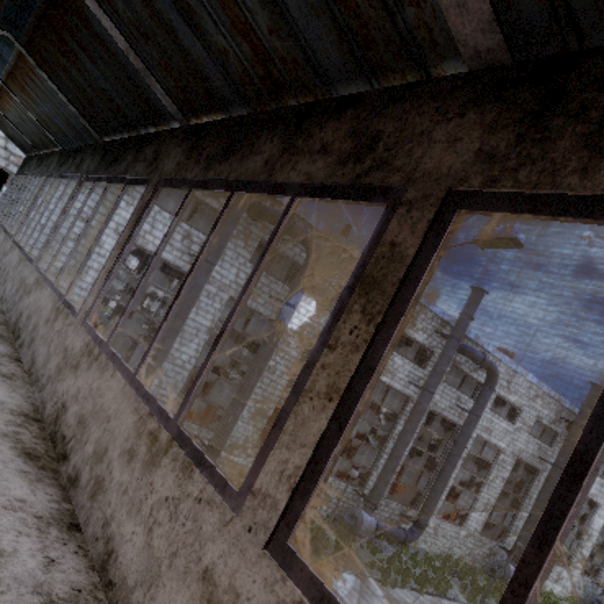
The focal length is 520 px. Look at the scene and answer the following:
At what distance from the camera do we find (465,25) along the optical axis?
2165 mm

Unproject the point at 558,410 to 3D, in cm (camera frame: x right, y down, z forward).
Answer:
(1516, 645, 3531)

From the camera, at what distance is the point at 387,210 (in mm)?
2320

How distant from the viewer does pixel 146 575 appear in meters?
2.37

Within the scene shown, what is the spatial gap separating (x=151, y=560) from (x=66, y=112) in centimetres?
709

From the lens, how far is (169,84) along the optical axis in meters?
4.33

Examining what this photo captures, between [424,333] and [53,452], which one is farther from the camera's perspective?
[424,333]

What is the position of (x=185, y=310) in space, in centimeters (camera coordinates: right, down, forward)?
(-410, 26, 1768)

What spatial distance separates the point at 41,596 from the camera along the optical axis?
224 cm

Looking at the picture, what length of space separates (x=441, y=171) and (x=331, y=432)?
112 centimetres

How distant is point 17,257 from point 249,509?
25.9 ft

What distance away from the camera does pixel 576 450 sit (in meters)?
1.47

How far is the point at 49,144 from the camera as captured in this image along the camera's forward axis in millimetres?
10439

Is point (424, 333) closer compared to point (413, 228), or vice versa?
point (413, 228)

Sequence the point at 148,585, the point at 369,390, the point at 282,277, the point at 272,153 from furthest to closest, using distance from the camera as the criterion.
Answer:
the point at 282,277, the point at 272,153, the point at 148,585, the point at 369,390

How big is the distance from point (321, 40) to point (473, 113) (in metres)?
1.01

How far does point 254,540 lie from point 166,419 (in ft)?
3.34

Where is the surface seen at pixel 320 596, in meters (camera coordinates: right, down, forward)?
(0.04, 0.95, 1.77)

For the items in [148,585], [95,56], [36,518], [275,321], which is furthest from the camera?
[275,321]

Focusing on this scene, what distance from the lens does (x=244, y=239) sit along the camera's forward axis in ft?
65.2

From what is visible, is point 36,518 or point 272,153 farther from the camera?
point 272,153

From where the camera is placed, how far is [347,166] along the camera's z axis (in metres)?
2.65

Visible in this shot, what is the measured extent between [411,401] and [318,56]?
2583 cm
